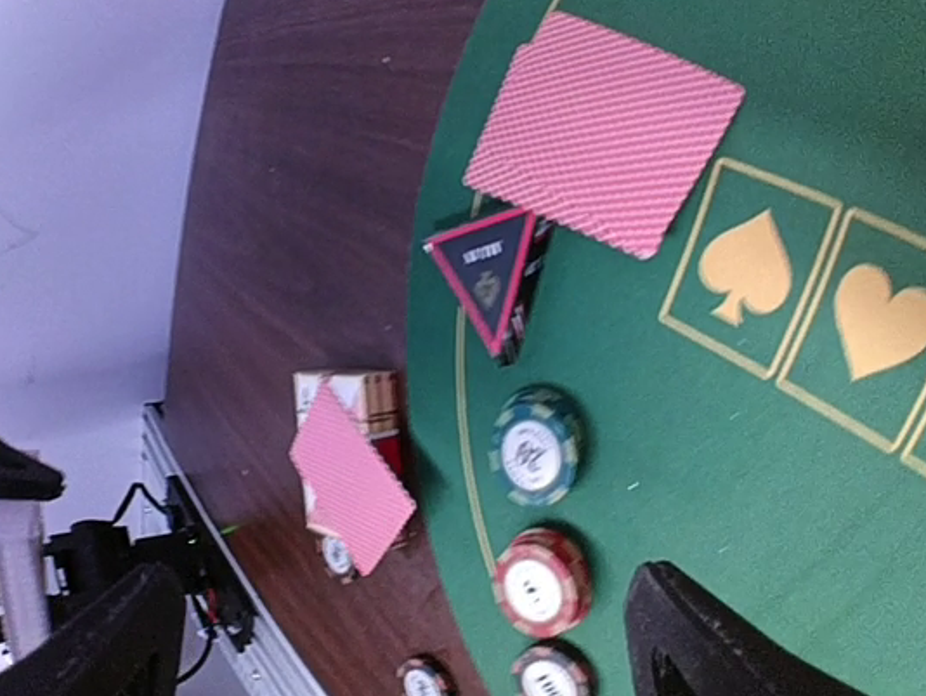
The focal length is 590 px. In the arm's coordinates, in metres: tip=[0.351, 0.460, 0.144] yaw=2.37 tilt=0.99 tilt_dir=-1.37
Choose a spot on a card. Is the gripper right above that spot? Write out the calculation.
Card: at (762, 231)
Where the gripper would land: (700, 473)
Error right in the image ~ 0.024 m
Error up in the image ~ 0.075 m
Image right, in the arm's axes = (cos(yaw), sin(yaw)) = (cos(2.37), sin(2.37)) = (-0.717, 0.697)
Image up, in the arm's axes = (-sin(yaw), cos(yaw)) = (-0.697, -0.717)
Move = error right * image right + error up * image up = 0.024 * (-0.717, 0.697) + 0.075 * (-0.697, -0.717) = (-0.069, -0.037) m
Goal = tip + move = (0.351, 0.460) + (-0.069, -0.037) = (0.282, 0.423) m
Length of the move = sqrt((-0.069)**2 + (-0.037)**2) = 0.078 m
Lined up (within 0.02 m)? 0.078 >= 0.02, so no
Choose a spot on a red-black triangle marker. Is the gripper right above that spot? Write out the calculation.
Red-black triangle marker: at (488, 257)
Where the gripper would land: (700, 473)
Error right in the image ~ -0.080 m
Error up in the image ~ 0.077 m
Image right, in the arm's axes = (cos(yaw), sin(yaw)) = (cos(2.37), sin(2.37)) = (-0.717, 0.697)
Image up, in the arm's axes = (-sin(yaw), cos(yaw)) = (-0.697, -0.717)
Move = error right * image right + error up * image up = -0.080 * (-0.717, 0.697) + 0.077 * (-0.697, -0.717) = (0.004, -0.111) m
Goal = tip + move = (0.351, 0.460) + (0.004, -0.111) = (0.355, 0.349) m
Length of the move = sqrt(0.004**2 + (-0.111)**2) = 0.111 m
Lined up (within 0.02 m)? 0.111 >= 0.02, so no
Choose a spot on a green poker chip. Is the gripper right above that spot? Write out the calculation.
Green poker chip: at (534, 445)
Where the gripper would land: (700, 473)
Error right in the image ~ -0.061 m
Error up in the image ~ 0.006 m
Image right, in the arm's axes = (cos(yaw), sin(yaw)) = (cos(2.37), sin(2.37)) = (-0.717, 0.697)
Image up, in the arm's axes = (-sin(yaw), cos(yaw)) = (-0.697, -0.717)
Move = error right * image right + error up * image up = -0.061 * (-0.717, 0.697) + 0.006 * (-0.697, -0.717) = (0.040, -0.047) m
Goal = tip + move = (0.351, 0.460) + (0.040, -0.047) = (0.391, 0.413) m
Length of the move = sqrt(0.040**2 + (-0.047)**2) = 0.062 m
Lined up (within 0.02 m)? 0.062 >= 0.02, so no
